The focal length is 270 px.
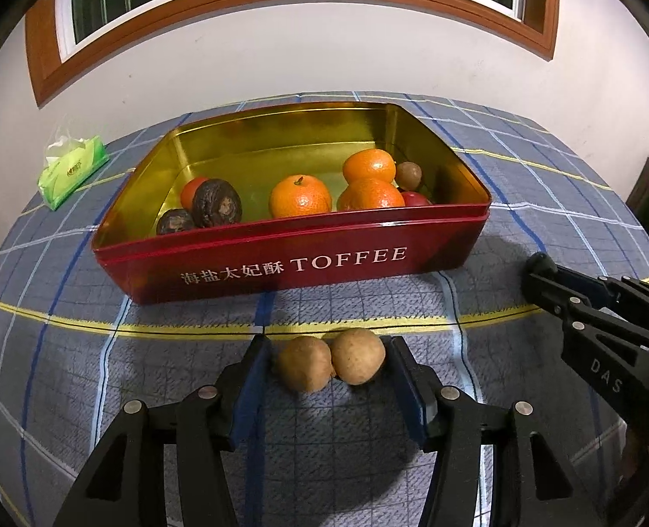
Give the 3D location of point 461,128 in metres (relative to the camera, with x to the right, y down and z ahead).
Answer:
(0.208, -0.208, 0.328)

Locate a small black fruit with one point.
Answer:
(539, 262)

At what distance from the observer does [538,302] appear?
124mm

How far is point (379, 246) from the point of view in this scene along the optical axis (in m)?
0.130

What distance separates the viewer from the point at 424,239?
131mm

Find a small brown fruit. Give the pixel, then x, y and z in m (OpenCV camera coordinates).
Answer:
(408, 174), at (0.064, -0.069, 0.189)

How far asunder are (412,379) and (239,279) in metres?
0.098

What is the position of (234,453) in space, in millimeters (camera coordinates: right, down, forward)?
(-41, 84, 91)

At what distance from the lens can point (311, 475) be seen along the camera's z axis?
0.086 m

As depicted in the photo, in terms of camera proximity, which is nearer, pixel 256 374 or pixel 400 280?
pixel 256 374

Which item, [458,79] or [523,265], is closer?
[523,265]

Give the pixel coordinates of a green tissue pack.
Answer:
(73, 170)

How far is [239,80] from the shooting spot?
1.569ft

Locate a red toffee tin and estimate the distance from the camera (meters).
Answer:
[291,265], 0.133 meters

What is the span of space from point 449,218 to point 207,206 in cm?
14.0

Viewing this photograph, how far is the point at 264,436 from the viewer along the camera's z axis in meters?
0.097

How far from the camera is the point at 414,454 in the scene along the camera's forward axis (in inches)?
3.52

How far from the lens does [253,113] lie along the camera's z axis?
0.222 metres

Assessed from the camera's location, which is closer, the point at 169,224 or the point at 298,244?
the point at 298,244

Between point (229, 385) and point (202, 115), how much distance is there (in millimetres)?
466

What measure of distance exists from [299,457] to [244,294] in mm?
92
